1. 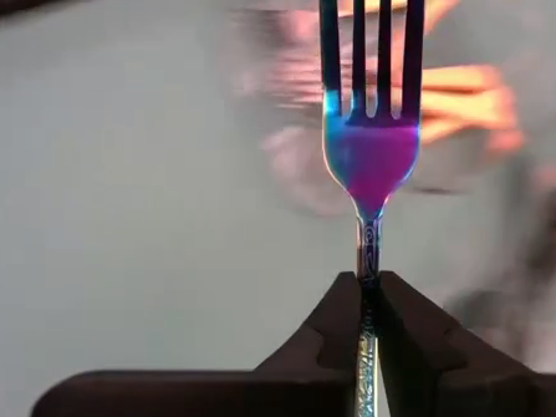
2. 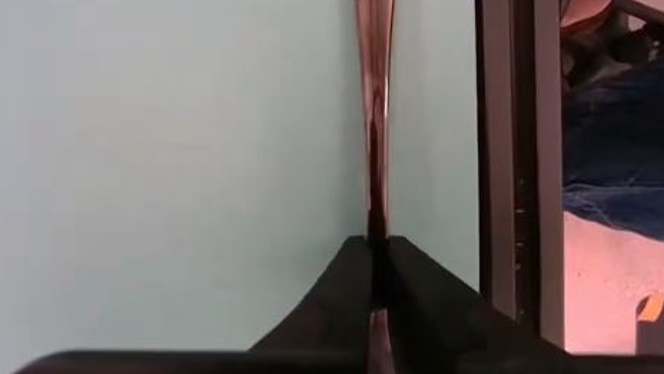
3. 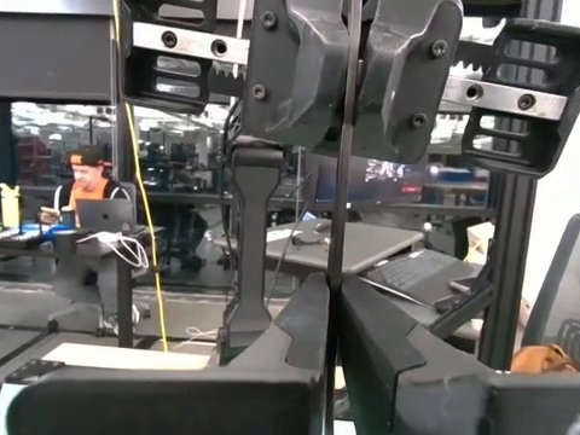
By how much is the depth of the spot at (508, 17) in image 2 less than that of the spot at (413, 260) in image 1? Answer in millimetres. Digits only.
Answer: 160
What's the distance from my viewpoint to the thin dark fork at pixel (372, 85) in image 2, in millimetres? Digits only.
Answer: 105
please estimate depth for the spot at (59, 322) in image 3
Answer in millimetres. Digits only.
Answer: 2718
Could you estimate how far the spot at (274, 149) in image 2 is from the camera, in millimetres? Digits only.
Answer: 108
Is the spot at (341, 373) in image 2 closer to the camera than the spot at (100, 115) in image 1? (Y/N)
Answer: Y.
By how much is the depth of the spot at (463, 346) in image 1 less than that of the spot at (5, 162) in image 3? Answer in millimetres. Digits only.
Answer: 3325
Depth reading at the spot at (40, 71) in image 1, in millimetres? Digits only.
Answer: 213
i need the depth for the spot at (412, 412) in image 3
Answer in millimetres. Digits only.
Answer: 53
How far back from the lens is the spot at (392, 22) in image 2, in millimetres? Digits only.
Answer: 104
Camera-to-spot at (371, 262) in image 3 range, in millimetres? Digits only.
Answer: 1011
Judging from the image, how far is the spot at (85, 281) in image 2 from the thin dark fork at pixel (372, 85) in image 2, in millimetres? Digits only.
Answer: 81
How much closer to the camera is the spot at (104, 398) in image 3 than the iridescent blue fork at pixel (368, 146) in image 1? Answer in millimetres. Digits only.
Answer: 62
